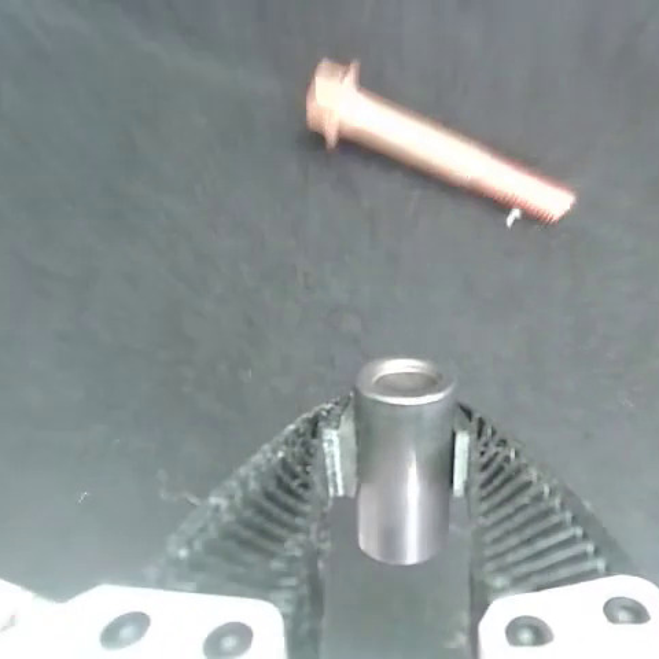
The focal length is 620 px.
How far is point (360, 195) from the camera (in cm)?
19.3
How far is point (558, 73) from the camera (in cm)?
17.9
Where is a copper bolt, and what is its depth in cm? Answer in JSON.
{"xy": [434, 137], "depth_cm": 17.6}
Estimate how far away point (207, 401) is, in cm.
21.8
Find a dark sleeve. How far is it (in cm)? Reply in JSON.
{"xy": [402, 468], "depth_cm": 12.1}
